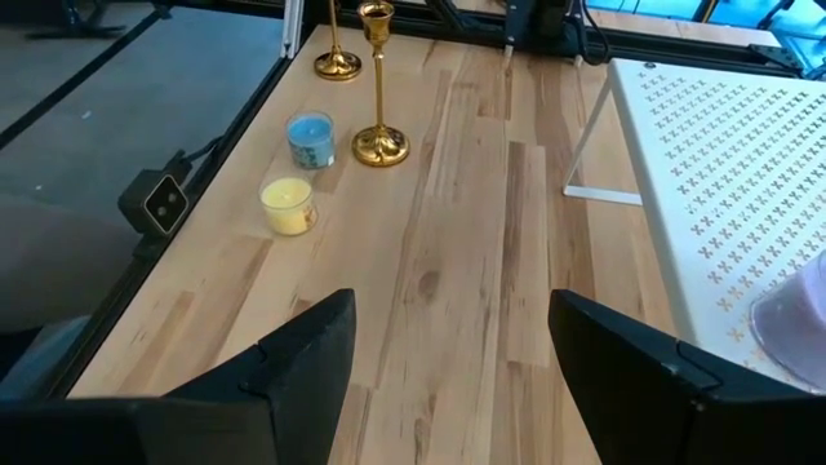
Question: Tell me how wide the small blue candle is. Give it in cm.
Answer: 4.6 centimeters

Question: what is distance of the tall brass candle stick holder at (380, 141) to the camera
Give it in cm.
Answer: 47.9 centimeters

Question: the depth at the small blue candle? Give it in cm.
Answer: 46.0 centimeters

